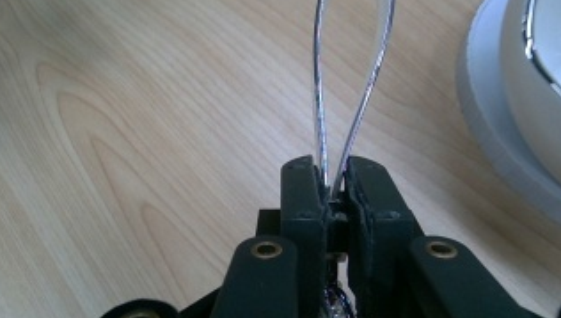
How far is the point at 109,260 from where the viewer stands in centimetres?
17.6

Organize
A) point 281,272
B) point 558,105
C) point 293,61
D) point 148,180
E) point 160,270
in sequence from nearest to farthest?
point 281,272, point 558,105, point 160,270, point 148,180, point 293,61

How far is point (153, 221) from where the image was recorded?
0.596ft

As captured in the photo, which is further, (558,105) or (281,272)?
(558,105)

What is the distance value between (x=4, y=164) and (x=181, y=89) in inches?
3.85

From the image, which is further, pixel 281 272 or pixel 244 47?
pixel 244 47

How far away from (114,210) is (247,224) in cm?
6.5

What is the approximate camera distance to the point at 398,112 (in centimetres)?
19.2

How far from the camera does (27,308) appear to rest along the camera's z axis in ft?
0.56

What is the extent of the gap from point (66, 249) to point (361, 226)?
155mm

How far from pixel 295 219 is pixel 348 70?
0.477 feet

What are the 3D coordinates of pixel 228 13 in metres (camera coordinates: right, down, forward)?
(-0.031, -0.086, 0.232)

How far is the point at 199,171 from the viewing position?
19.0 cm

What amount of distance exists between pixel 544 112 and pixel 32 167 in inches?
8.90

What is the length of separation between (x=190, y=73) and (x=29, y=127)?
9.0 centimetres

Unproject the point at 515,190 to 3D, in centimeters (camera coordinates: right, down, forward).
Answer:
(10.6, 1.4, 16.8)

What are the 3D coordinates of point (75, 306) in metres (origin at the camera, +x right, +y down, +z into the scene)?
(-0.088, 0.064, 0.169)

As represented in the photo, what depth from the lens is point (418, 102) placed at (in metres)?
0.19

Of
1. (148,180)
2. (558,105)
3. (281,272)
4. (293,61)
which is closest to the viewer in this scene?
(281,272)

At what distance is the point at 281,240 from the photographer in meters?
0.07

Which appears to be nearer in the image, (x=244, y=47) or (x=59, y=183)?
(x=59, y=183)

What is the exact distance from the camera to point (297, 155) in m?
0.19

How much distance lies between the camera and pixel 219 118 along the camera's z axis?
0.20 meters
